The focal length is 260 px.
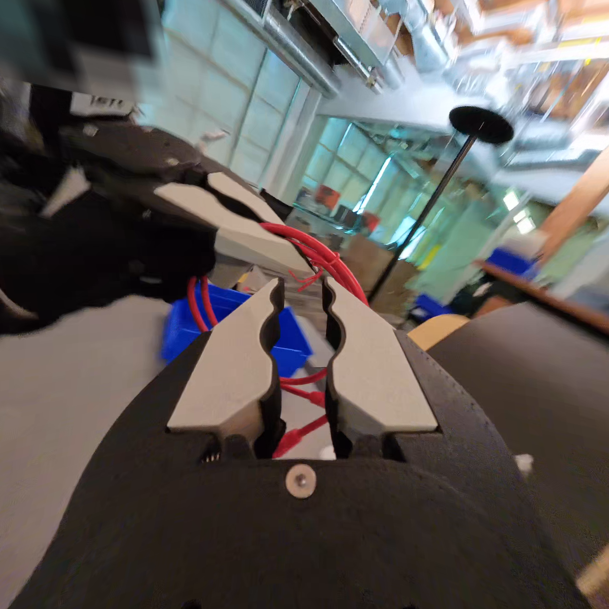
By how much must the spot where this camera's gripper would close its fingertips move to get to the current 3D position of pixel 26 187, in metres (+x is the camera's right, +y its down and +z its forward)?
(-1.776, -0.729, 1.478)

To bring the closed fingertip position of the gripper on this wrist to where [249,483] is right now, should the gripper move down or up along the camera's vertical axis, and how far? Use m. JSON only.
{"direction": "down", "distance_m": 0.049}

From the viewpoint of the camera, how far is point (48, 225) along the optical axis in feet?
0.545

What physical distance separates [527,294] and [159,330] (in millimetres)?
1735

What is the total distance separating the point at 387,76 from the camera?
3.302 m

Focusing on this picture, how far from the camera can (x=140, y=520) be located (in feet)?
0.144

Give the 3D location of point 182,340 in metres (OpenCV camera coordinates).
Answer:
(-0.214, 0.063, 0.446)

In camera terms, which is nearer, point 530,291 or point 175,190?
point 175,190

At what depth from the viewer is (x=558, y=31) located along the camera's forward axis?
202.1 cm

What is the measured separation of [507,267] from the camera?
142.9 centimetres

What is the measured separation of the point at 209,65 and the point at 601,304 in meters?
5.453

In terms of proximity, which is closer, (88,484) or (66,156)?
(88,484)

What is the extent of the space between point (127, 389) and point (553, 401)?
65.4cm

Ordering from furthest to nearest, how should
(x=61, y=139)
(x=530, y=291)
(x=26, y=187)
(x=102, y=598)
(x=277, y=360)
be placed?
1. (x=26, y=187)
2. (x=530, y=291)
3. (x=277, y=360)
4. (x=61, y=139)
5. (x=102, y=598)

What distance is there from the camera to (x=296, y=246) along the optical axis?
0.161 m

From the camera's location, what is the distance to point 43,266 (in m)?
0.167

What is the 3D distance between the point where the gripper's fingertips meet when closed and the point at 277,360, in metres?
0.422

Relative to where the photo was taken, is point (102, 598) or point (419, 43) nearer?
point (102, 598)

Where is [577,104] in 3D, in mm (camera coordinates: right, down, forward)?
(2914, -2134, 2731)

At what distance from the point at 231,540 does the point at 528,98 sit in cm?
424.4

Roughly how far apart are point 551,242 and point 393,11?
2510 mm

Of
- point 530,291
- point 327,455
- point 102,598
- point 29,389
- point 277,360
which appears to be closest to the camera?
point 102,598

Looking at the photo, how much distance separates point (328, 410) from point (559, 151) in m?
4.119

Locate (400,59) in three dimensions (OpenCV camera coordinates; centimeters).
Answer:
(127.0, -324.7, 338.2)

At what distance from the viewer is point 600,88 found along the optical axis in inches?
70.98

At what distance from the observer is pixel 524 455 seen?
1.103 ft

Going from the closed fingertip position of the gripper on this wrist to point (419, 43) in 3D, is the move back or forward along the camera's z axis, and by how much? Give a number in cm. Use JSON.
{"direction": "forward", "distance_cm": 240.7}
